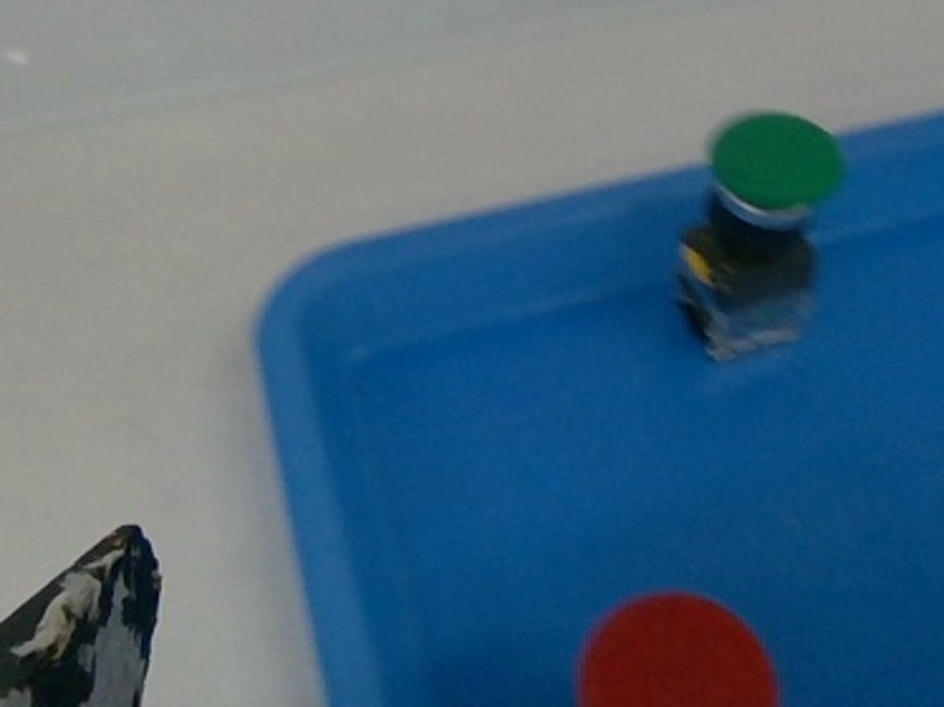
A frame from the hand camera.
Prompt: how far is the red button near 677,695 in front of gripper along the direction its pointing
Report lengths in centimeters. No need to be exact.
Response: 6

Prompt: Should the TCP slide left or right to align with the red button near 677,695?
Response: right

